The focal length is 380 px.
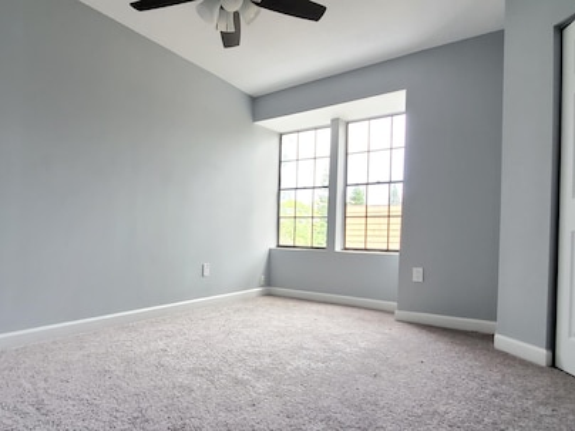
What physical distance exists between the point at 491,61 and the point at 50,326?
12.4 ft

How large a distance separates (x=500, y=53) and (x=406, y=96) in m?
0.73

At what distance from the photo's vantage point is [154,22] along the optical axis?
9.43ft

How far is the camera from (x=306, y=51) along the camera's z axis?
11.2 feet

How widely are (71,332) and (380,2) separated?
3.14 m

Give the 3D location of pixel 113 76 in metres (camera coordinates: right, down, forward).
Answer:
(-1.36, -1.08, 2.84)

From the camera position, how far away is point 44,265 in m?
2.38

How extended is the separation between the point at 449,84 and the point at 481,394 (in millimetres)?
2461

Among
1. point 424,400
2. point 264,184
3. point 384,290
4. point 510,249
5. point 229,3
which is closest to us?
point 424,400

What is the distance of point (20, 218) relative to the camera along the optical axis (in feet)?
7.38

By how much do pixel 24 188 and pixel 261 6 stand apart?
1839mm

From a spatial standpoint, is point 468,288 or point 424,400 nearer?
point 424,400

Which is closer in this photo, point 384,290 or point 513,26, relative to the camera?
point 513,26

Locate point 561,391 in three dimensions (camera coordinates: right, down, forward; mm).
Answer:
(1297, 844, 1968)

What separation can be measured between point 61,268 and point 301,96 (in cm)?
290

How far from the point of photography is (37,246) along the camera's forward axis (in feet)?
7.68

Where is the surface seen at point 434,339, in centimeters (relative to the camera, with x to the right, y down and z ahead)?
(104, 89, 286)

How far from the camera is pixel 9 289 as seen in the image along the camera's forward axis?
2.19 metres

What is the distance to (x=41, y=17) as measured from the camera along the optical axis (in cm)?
237

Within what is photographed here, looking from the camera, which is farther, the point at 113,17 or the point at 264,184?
the point at 264,184

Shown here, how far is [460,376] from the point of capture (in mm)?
2106

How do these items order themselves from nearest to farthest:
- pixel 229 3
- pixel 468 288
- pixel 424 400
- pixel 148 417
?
pixel 148 417, pixel 424 400, pixel 229 3, pixel 468 288

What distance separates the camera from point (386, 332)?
9.86 ft
